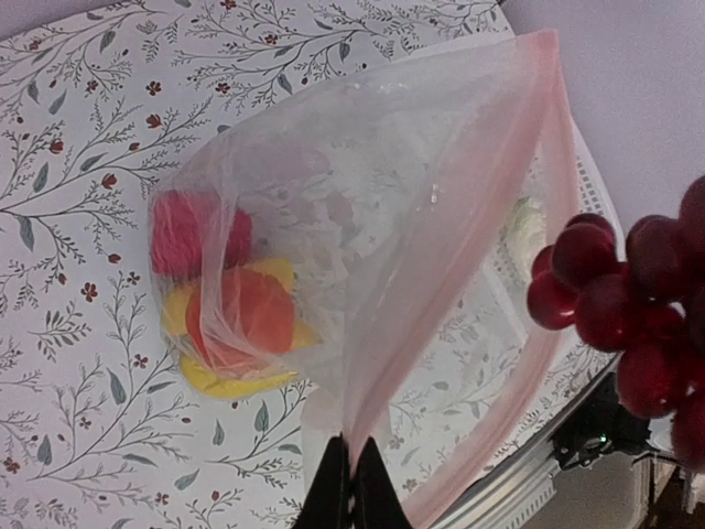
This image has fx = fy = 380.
- For this photo, is the spot at column 448, row 413 or the spot at column 151, row 214 closer to the camera?
- The spot at column 151, row 214, by the look of it.
- Tell me how far into the scene the spot at column 212, row 125 sits, measured from the camera. Round it.
- Looks like 34 cm.
- the depth at the spot at column 446, row 413? Round it.
- It's roughly 41 cm from the lens.
- So how far away from us is the spot at column 508, row 465 in this picture? Round it.
- The camera is 44 cm from the spot at column 508, row 465.
- Okay, the spot at column 589, row 118 versus the spot at column 257, row 60: which one's closer to the camera?
- The spot at column 257, row 60 is in front.
- Based on this photo, what's the distance between the spot at column 212, row 125 and the spot at column 508, row 465? Round it.
- It's about 56 cm.
- I need the actual distance from the spot at column 589, row 118 to the spot at column 151, row 214, not the on-screen one. Round it.
- Approximately 69 cm.
